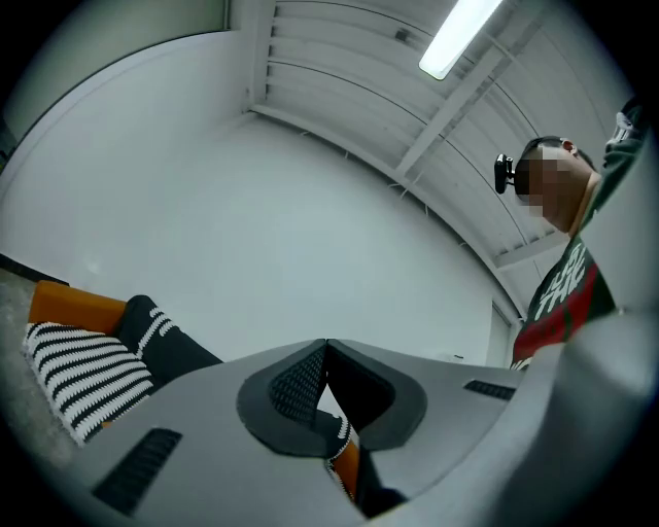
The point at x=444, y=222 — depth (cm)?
164.0 cm
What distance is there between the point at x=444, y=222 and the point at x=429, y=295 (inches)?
41.3 in
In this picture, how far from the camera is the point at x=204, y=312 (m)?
0.732 m
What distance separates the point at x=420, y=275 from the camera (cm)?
125.9 cm
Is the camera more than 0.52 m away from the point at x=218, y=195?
Yes
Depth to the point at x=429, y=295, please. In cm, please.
122.5 cm
